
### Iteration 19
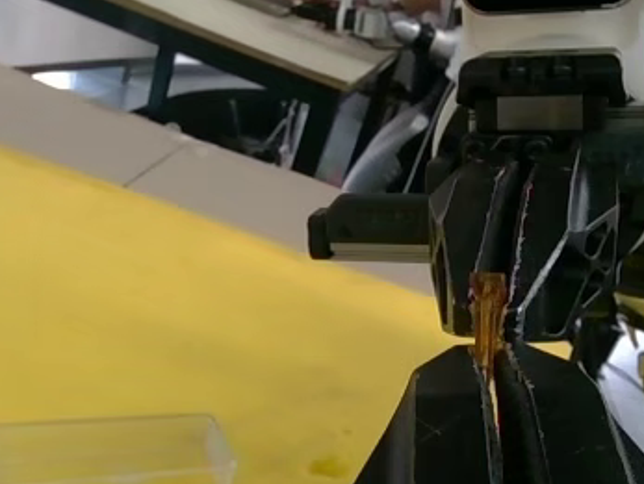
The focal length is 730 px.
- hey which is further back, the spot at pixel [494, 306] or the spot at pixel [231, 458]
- the spot at pixel [231, 458]
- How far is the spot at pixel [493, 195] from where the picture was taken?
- 13.7 cm
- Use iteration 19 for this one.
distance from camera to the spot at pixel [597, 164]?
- 15.8 cm

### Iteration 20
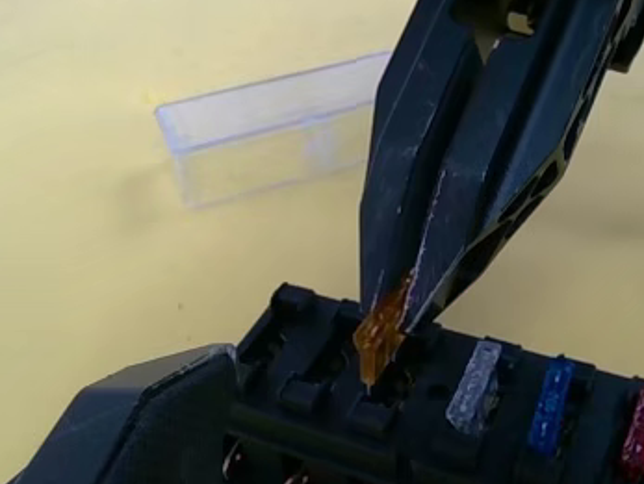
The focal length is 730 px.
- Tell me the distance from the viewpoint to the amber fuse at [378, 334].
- 12.6 cm
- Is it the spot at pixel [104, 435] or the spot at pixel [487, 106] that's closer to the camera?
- the spot at pixel [104, 435]
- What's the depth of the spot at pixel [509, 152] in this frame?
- 11.7 cm
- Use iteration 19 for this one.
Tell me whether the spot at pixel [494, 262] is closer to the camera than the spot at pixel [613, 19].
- yes

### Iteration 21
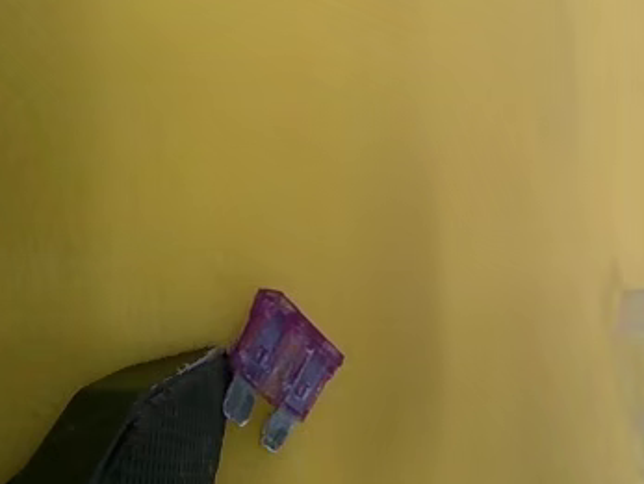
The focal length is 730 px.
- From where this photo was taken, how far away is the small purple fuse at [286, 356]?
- 10.8 cm
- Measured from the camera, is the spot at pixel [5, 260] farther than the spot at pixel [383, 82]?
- no
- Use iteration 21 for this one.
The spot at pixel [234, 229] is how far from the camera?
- 10.7 cm
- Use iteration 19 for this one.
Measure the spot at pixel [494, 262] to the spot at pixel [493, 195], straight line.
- 2.1 cm

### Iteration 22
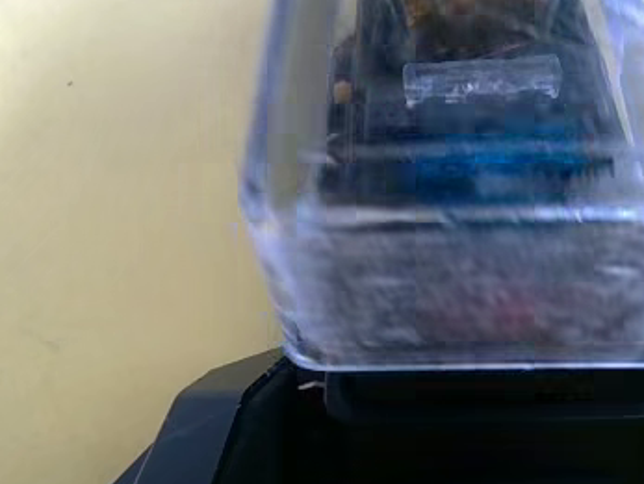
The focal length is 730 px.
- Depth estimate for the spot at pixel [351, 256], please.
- 6.2 cm
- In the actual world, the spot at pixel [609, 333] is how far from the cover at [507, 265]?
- 1.3 cm
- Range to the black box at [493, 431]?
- 7.3 cm
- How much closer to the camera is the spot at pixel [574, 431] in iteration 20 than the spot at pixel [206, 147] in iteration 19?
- 62.9 cm
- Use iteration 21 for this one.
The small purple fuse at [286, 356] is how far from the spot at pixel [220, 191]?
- 2.5 cm
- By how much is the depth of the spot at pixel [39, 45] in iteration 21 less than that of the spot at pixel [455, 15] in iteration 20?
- 4.6 cm
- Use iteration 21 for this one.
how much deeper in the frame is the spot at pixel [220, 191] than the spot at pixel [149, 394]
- 3.0 cm
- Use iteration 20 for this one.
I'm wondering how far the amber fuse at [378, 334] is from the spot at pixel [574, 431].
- 4.1 cm
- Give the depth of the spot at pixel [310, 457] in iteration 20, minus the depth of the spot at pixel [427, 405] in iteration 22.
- 6.9 cm
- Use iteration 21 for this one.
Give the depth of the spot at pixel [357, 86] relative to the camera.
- 13.8 cm
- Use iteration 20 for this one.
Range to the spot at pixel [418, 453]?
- 13.1 cm
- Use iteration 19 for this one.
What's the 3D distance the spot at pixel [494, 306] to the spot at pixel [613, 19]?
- 9.9 cm
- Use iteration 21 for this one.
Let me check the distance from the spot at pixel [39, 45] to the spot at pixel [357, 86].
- 6.4 cm
